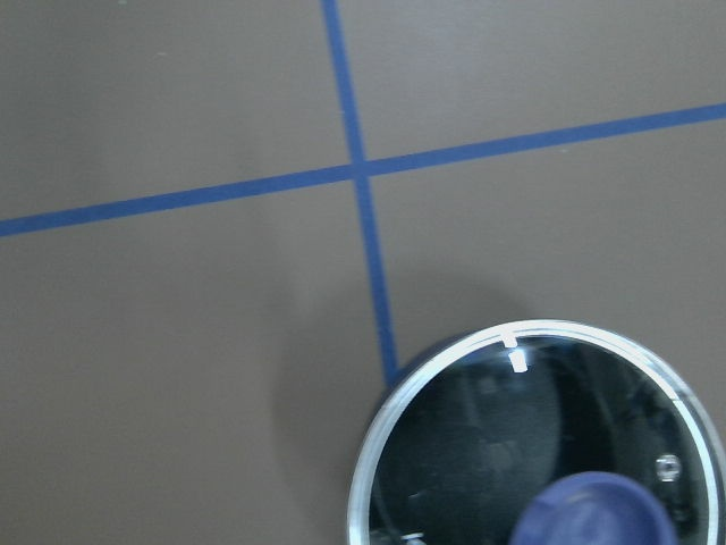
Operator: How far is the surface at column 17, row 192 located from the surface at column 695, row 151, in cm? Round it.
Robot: 43
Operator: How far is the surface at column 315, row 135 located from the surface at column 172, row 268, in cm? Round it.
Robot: 12
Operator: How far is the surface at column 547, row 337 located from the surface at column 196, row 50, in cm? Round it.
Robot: 27
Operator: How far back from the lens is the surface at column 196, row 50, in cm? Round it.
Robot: 33
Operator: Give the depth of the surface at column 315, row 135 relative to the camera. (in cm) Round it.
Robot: 33
